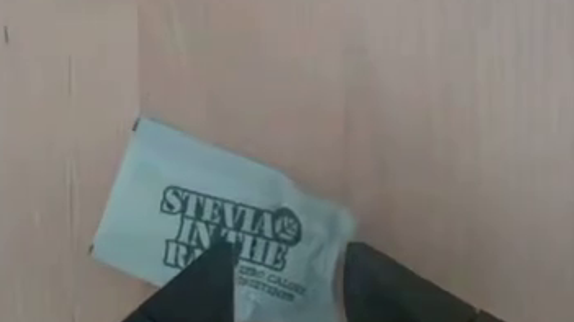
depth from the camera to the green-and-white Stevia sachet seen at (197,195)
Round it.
12 cm
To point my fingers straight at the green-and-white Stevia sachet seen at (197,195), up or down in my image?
Up
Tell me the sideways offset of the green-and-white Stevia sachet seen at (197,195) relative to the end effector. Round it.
Left by 2 cm
